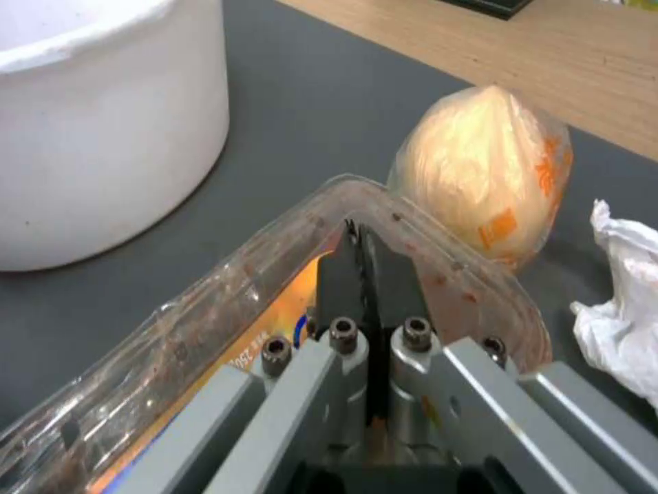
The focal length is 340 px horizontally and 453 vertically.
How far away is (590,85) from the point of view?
0.280 m

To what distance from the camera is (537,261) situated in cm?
17.7

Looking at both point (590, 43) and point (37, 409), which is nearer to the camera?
point (37, 409)

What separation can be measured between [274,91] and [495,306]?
226mm

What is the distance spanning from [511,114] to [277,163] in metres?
0.145

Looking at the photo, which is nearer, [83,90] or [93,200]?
[83,90]

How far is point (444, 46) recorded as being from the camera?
0.337 meters

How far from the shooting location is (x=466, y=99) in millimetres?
167

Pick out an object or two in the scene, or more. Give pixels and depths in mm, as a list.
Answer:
- crumpled napkin [621,329]: 134 mm
- beige ball [481,171]: 150 mm

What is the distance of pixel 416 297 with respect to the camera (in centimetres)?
10.7

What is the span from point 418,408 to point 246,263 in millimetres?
115

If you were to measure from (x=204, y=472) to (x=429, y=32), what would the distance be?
38.1 cm

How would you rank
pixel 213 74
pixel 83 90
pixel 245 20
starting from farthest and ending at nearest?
1. pixel 245 20
2. pixel 213 74
3. pixel 83 90

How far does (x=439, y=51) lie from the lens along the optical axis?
331mm

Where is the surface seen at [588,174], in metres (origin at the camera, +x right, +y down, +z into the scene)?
(0.167, -0.035, 0.214)

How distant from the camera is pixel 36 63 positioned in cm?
12.4

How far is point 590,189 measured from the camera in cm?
20.6

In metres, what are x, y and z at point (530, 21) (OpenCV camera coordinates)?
(0.219, -0.184, 0.363)
